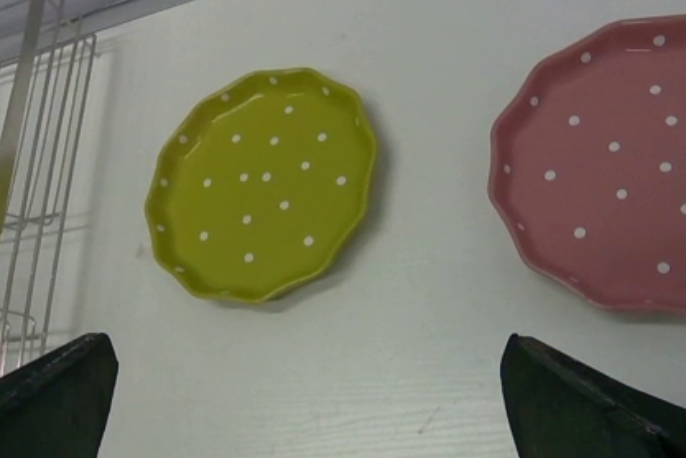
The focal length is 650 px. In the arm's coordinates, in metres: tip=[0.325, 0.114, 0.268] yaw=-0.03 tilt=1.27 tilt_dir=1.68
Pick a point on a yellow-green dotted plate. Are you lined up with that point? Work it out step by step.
Yellow-green dotted plate: pixel (255, 203)
Going straight down, the gripper lands at: (493, 451)
Gap right in the image ≈ -0.158 m
Gap up in the image ≈ 0.187 m
Image right, in the arm's axes = (cos(yaw), sin(yaw)) = (cos(-0.03), sin(-0.03)) = (1.000, -0.030)
Image up, in the arm's axes = (-sin(yaw), cos(yaw)) = (0.030, 1.000)
Move = gap right × image right + gap up × image up = -0.158 × (1.000, -0.030) + 0.187 × (0.030, 1.000) = (-0.152, 0.192) m
Target = tip + move = (0.325, 0.114) + (-0.152, 0.192) = (0.173, 0.306) m
Length of the move = √((-0.152)² + 0.192²) = 0.245 m
Lined up (within 0.02 m)? 0.245 ≥ 0.02, so no
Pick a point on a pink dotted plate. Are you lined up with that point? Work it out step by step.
Pink dotted plate: pixel (662, 178)
Going straight down, the gripper lands at: (493, 451)
Gap right in the image ≈ 0.115 m
Gap up in the image ≈ 0.151 m
Image right, in the arm's axes = (cos(yaw), sin(yaw)) = (cos(-0.03), sin(-0.03)) = (1.000, -0.030)
Image up, in the arm's axes = (-sin(yaw), cos(yaw)) = (0.030, 1.000)
Move = gap right × image right + gap up × image up = 0.115 × (1.000, -0.030) + 0.151 × (0.030, 1.000) = (0.120, 0.148) m
Target = tip + move = (0.325, 0.114) + (0.120, 0.148) = (0.445, 0.262) m
Length of the move = √(0.120² + 0.148²) = 0.191 m
Lined up (within 0.02 m)? 0.191 ≥ 0.02, so no
